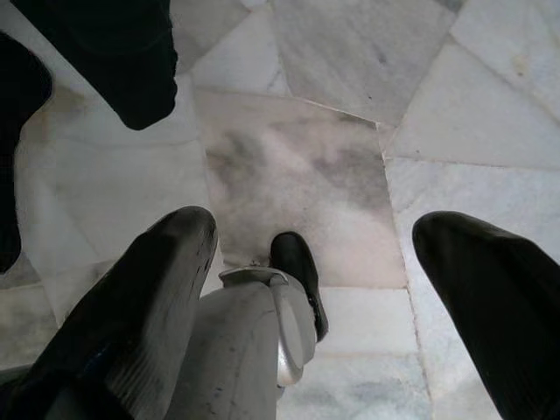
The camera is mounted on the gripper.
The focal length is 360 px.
Tell me how far into the scene the marble floor near 351,130 sits, measured from the camera. If it isn't there, say "skip". The depth of the marble floor near 351,130 is 627 millimetres.
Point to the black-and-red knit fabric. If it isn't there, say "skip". skip
I want to know how far the surface at 240,186 is from the camera. The distance between the lens and the surface at 240,186 is 639 millimetres.
